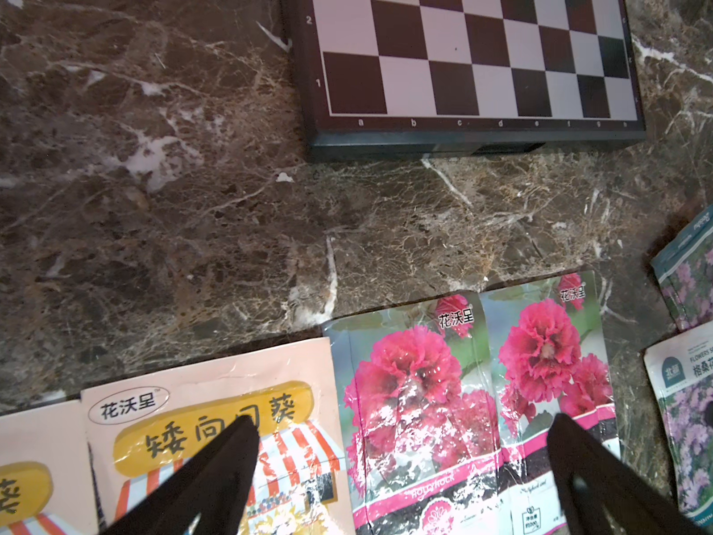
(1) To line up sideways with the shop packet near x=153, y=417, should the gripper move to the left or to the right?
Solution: Left.
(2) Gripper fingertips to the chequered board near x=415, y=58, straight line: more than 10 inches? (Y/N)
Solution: N.
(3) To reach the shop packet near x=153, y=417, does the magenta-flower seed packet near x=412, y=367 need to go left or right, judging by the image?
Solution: Left.
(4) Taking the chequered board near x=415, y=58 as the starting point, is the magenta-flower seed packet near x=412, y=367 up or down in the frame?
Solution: Down.
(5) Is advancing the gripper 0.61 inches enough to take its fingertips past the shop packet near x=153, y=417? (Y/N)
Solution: N.
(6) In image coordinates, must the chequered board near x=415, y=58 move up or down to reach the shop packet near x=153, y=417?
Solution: Down.
